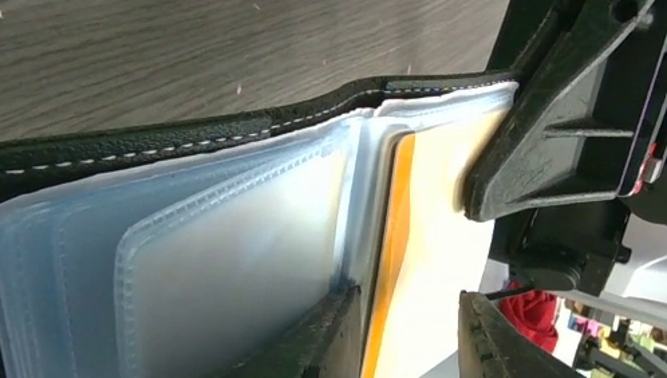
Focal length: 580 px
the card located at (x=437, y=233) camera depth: 16.0 centimetres
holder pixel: (x=115, y=154)
